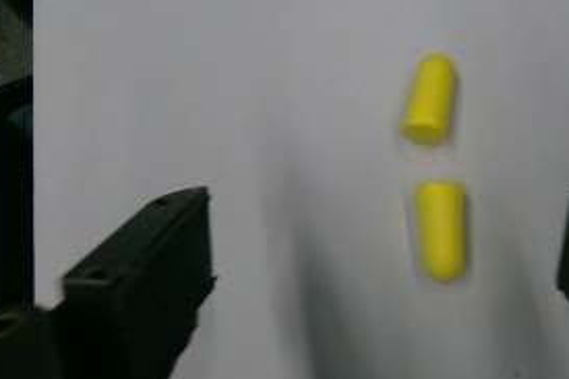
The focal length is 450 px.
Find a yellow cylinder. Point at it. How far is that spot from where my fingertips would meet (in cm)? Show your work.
Where the fingertips would meet: pixel (376, 204), depth ~ 11.2 cm
Yellow cylinder: pixel (425, 123), depth ~ 11.8 cm
Ahead = object depth - fingertip depth = 11.8 - 11.2 = 0.6 cm
Right of the fingertips ~ 1.3 cm
Down from the fingertips ~ -2.1 cm
Distance = sqrt(ahead**2 + right**2 + down**2) = sqrt(0.6**2 + 1.3**2 + (-2.1)**2) = 2.5 cm
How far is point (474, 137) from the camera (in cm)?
12.9
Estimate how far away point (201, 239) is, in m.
0.087
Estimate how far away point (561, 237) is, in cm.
11.9
